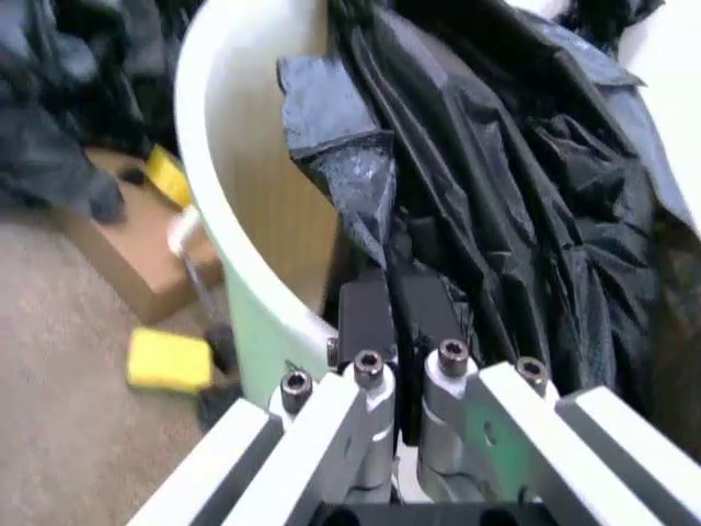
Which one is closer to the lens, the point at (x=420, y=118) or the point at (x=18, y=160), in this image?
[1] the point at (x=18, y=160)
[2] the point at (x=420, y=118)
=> 2
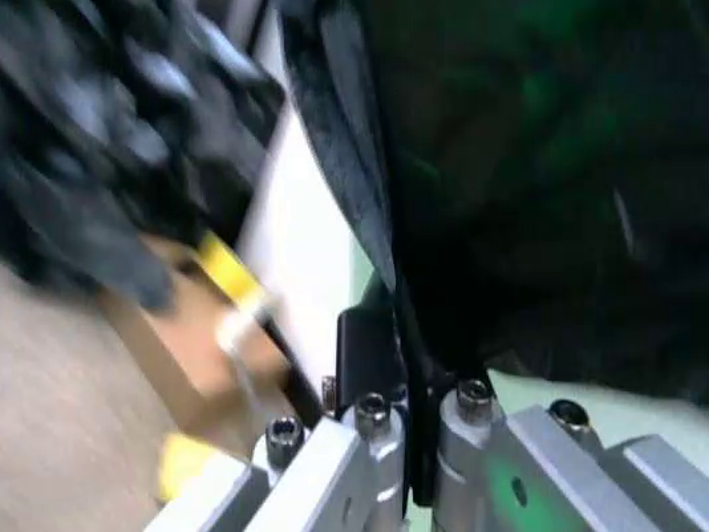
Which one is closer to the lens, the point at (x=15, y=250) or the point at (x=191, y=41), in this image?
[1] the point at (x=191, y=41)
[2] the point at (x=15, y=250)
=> 2
